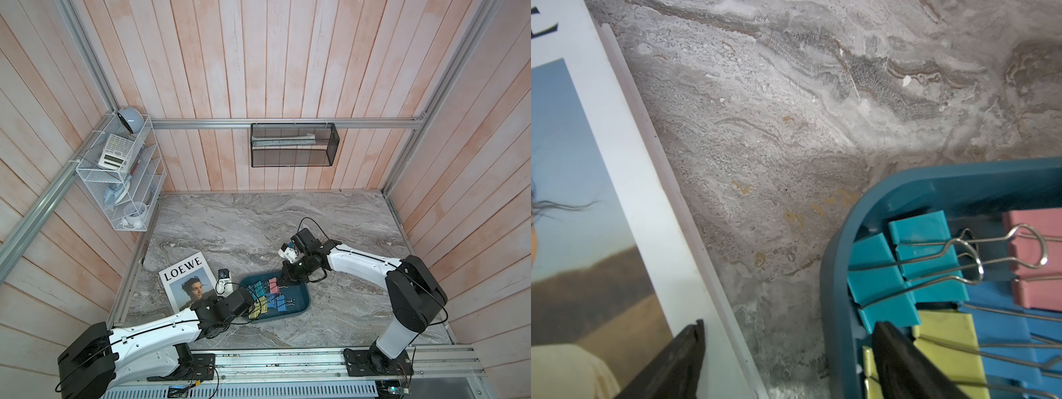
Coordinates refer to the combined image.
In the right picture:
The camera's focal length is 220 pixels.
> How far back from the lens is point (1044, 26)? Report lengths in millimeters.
Roughly 237 mm
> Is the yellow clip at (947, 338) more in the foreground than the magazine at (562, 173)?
No
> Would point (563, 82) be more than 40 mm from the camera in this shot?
Yes
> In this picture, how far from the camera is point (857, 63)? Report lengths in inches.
Roughly 7.4 in
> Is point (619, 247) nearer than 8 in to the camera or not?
Yes
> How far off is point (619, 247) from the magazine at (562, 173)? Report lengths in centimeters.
Roughly 4.2 cm
